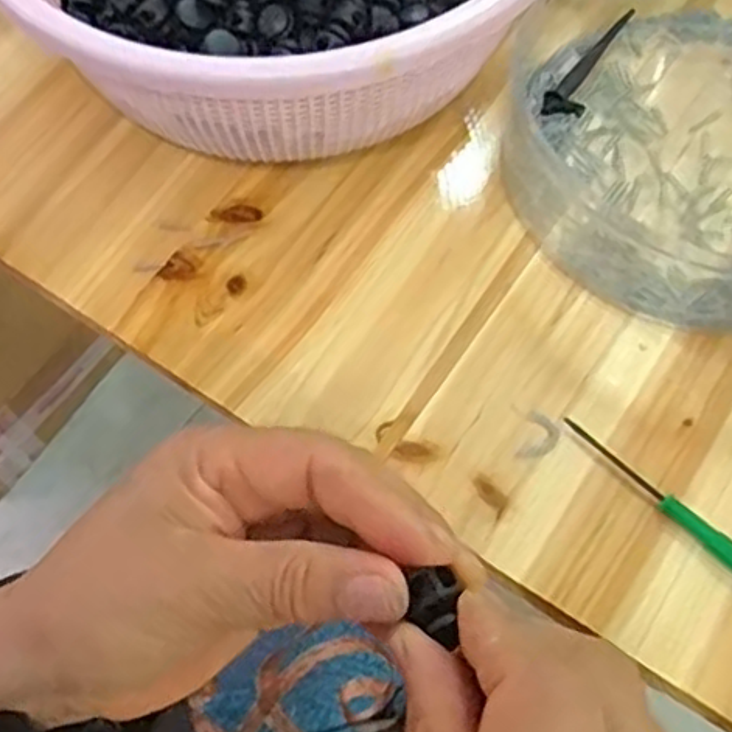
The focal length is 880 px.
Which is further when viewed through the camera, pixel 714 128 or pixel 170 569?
pixel 714 128

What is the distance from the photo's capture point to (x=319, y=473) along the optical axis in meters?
0.23

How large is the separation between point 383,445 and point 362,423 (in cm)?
1.3

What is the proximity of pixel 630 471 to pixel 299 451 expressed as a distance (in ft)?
0.60

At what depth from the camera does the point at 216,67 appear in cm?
33.4

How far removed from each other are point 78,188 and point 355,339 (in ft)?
0.54

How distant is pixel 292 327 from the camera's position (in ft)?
1.31

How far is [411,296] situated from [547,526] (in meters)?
0.12

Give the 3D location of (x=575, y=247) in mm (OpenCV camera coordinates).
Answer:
(97, -55, 416)

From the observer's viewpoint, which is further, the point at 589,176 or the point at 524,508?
the point at 589,176

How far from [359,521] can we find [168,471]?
0.06 meters

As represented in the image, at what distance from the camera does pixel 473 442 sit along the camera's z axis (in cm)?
37.3

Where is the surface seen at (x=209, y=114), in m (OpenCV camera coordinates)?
(-0.068, -0.108, 0.379)

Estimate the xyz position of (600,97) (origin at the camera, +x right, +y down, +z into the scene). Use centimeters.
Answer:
(11.7, -13.4, 45.0)

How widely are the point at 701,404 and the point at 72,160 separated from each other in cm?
32.3

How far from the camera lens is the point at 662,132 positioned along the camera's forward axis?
0.44 metres

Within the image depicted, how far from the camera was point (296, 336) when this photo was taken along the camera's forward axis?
0.40 metres

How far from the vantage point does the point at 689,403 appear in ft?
1.25

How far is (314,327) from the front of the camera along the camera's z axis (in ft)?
1.31

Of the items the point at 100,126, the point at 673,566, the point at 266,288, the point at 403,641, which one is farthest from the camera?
the point at 100,126

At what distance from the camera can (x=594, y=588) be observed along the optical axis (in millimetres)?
345

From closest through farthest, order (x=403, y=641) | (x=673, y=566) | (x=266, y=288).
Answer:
(x=403, y=641), (x=673, y=566), (x=266, y=288)

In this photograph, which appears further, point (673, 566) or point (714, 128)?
point (714, 128)
